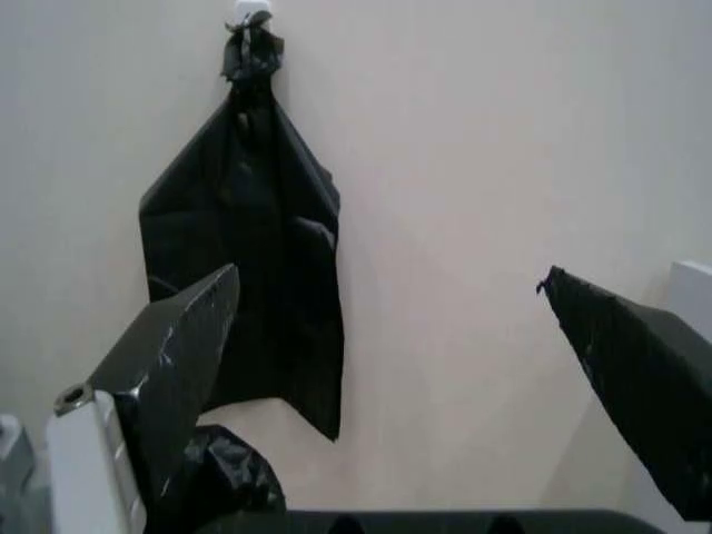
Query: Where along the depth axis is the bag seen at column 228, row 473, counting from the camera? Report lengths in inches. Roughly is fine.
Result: 15
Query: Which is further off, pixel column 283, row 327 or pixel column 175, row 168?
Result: pixel column 283, row 327
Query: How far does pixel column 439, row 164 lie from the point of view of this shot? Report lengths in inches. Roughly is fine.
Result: 20
